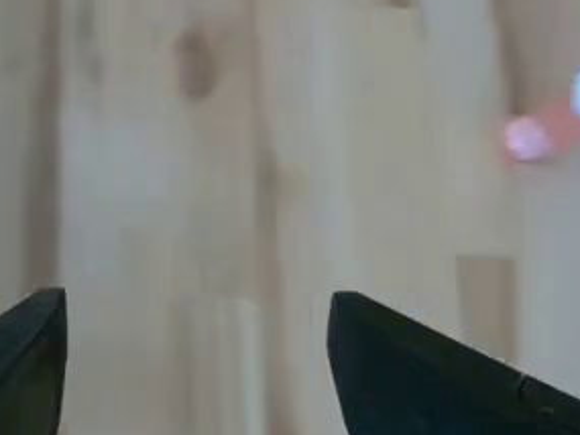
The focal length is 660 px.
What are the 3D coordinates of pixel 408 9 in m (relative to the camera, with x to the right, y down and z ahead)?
(0.058, -0.107, 0.353)

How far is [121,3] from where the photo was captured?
30.8cm

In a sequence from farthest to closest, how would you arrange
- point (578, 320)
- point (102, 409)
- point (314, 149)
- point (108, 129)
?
point (578, 320) → point (314, 149) → point (108, 129) → point (102, 409)

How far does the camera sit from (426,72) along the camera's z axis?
34.9cm

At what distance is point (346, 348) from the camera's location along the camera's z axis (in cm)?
10.5

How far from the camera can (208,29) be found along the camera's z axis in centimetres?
31.9

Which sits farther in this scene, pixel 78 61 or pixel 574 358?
pixel 574 358

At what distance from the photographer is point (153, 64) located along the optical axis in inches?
12.07

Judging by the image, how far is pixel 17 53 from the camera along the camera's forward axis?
0.942 feet

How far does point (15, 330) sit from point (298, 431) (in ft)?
0.76

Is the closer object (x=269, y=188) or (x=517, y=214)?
(x=269, y=188)

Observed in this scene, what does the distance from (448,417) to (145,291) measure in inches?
8.69

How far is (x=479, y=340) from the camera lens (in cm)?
32.9

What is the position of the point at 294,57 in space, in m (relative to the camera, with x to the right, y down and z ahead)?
(0.001, -0.078, 0.329)

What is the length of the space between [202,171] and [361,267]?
0.09 meters

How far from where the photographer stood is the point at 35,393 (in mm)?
79

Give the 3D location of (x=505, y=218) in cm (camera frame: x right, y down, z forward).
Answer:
(10.1, 0.0, 34.5)

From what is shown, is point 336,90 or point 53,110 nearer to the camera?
point 53,110

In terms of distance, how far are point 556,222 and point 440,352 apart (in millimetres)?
285

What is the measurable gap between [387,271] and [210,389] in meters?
0.10

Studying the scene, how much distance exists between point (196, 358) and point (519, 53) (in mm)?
228

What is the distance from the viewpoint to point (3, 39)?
0.29 meters

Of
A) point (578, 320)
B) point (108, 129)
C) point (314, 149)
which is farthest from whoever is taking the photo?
point (578, 320)
